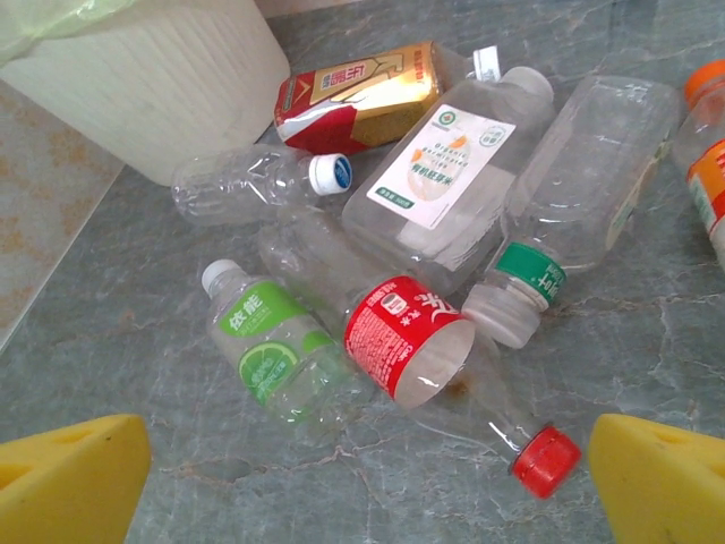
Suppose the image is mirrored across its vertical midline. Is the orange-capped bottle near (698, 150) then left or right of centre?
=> Left.
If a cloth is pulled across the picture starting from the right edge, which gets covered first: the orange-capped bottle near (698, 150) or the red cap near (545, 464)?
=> The orange-capped bottle.
